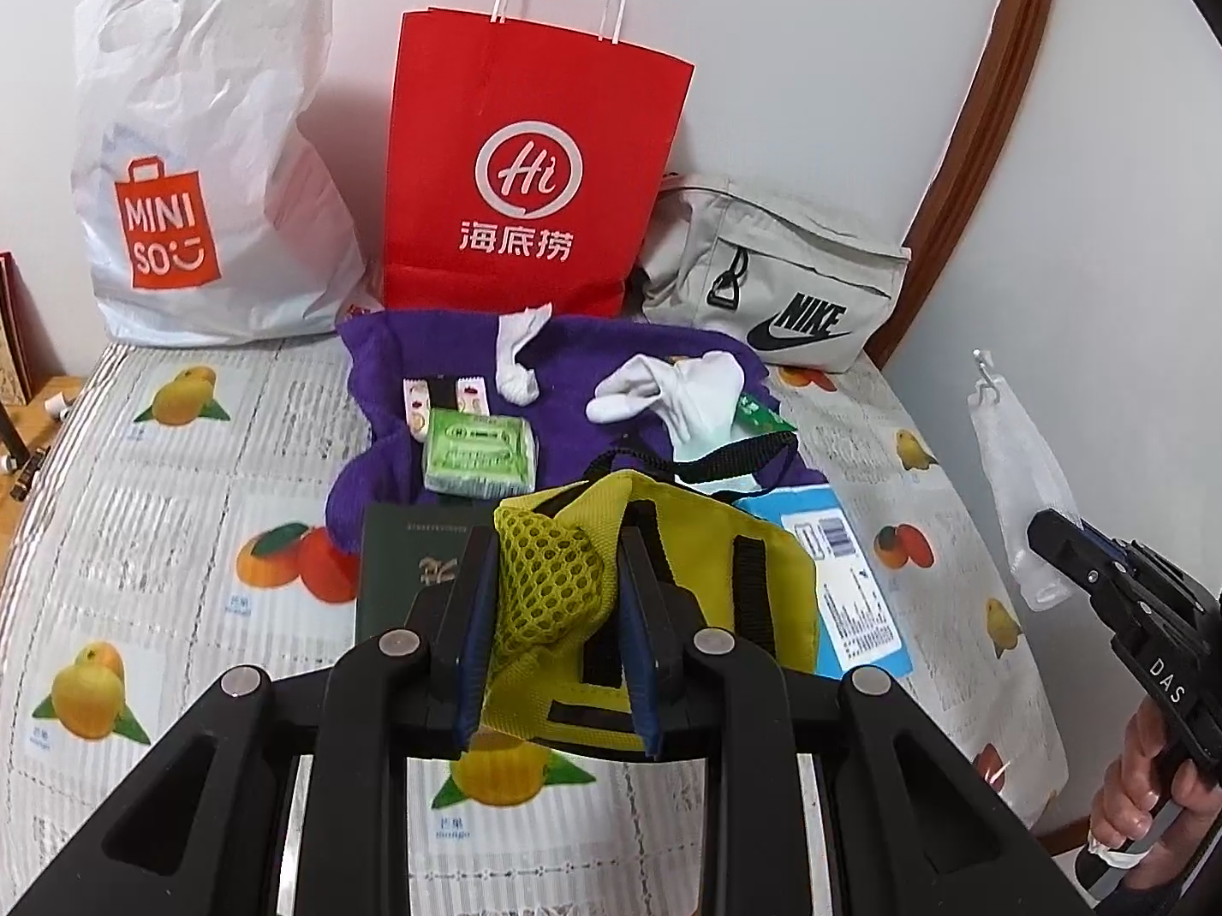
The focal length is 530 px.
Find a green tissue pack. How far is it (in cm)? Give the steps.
Location: (473, 457)
Edge pixels: (424, 449), (535, 462)
Size in the image = √((535 − 424)² + (462 − 449)²) = 112 px
True size ≈ 7.4 cm
Distance = focal length × true size ÷ size in the image = 530 × 7.4 ÷ 112 = 35.0 cm
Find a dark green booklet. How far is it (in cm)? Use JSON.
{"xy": [412, 546], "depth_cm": 24.7}
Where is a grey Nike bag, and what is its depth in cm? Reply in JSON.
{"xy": [787, 276], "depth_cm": 47.9}
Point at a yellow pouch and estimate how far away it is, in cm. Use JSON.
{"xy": [559, 538], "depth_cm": 10.8}
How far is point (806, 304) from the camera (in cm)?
49.7
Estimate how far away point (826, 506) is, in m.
0.334
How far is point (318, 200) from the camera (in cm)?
35.1
